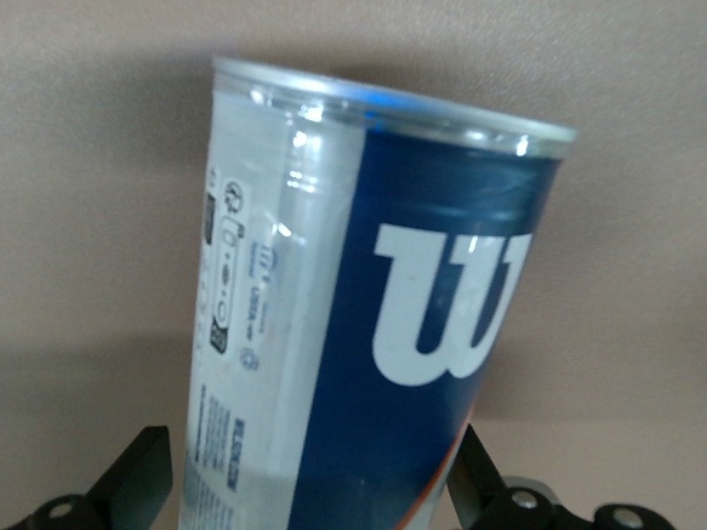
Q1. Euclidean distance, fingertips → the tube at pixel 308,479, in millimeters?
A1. 63

